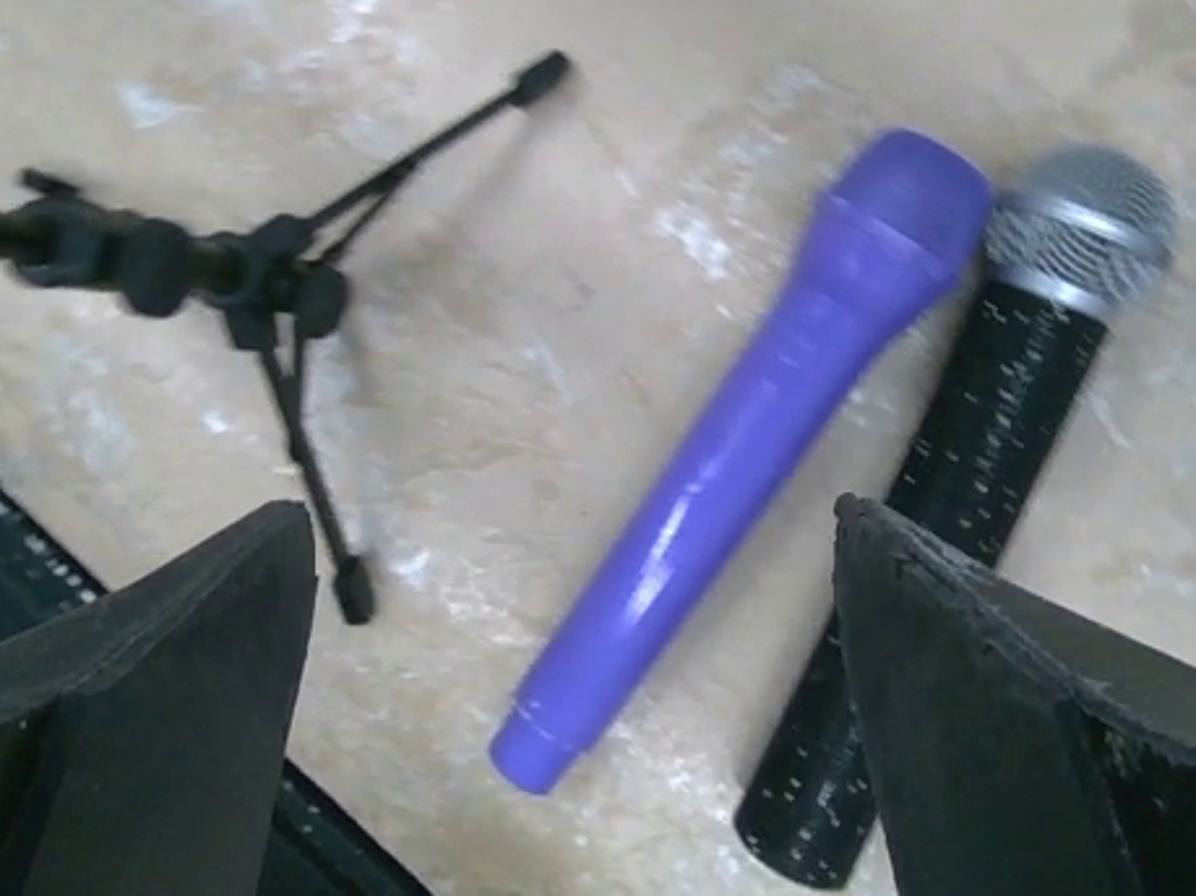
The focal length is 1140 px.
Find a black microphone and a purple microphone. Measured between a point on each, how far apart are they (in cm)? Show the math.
Black microphone: at (1082, 225), depth ≈ 31.0 cm
Purple microphone: at (900, 220), depth ≈ 32.0 cm
Gap across the image ≈ 4.8 cm
Depth gap = 32.0 - 31.0 = 1.0 cm
Distance = sqrt(gap across the image^2 + depth gap^2) = sqrt(4.8^2 + 1.0^2) = 4.9 cm
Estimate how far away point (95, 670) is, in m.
0.085
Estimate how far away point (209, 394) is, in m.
0.398
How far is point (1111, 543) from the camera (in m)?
0.352
